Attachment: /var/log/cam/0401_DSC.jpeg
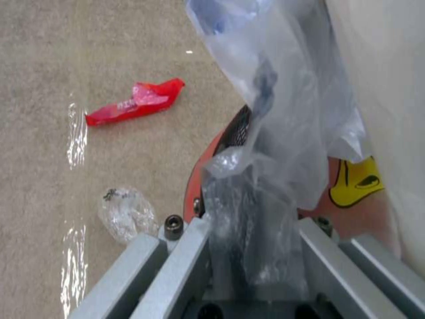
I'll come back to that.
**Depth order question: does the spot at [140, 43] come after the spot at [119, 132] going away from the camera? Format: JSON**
{"result": true}

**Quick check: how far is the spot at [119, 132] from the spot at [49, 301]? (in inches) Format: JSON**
{"result_in": 10.8}

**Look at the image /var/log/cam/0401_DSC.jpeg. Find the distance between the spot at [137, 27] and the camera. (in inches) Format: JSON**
{"result_in": 24.7}

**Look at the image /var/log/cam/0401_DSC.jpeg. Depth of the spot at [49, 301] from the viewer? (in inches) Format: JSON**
{"result_in": 14.6}

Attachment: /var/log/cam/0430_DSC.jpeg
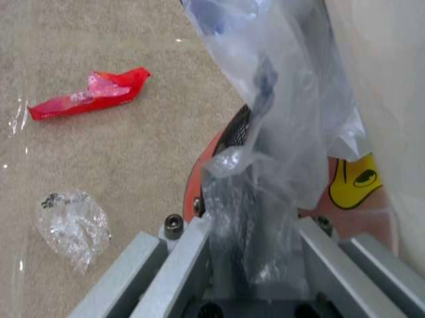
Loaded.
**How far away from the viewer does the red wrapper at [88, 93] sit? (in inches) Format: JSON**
{"result_in": 18.0}

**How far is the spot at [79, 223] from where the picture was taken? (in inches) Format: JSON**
{"result_in": 14.2}

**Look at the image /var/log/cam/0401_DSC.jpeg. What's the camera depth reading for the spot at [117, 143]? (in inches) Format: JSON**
{"result_in": 19.5}

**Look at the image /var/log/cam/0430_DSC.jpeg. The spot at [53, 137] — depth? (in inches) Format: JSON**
{"result_in": 16.8}

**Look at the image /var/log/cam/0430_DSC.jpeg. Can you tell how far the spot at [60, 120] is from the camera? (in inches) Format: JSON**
{"result_in": 17.4}

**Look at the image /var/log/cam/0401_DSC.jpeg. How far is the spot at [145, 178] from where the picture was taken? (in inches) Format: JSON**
{"result_in": 19.0}

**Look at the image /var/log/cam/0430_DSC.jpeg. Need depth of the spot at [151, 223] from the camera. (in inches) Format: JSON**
{"result_in": 16.7}

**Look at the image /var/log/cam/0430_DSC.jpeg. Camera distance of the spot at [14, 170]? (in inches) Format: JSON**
{"result_in": 15.3}

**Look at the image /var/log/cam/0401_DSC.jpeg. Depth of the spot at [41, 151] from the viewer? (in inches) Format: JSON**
{"result_in": 17.7}

